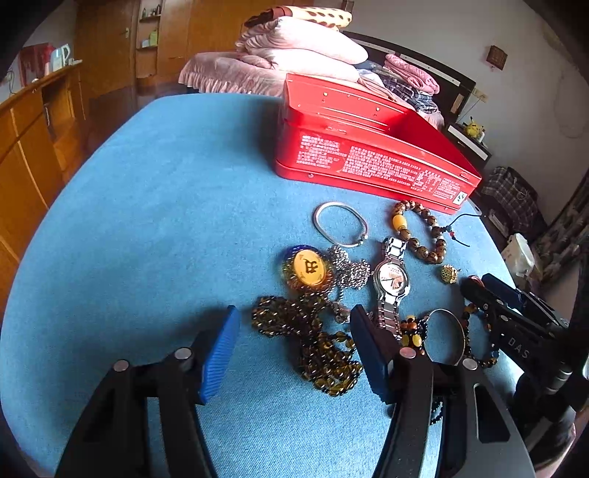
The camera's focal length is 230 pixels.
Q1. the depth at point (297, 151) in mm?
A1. 179

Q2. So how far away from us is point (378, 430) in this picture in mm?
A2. 91

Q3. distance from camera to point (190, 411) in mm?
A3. 44

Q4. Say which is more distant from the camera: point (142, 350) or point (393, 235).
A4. point (393, 235)

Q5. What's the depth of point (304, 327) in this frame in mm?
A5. 115

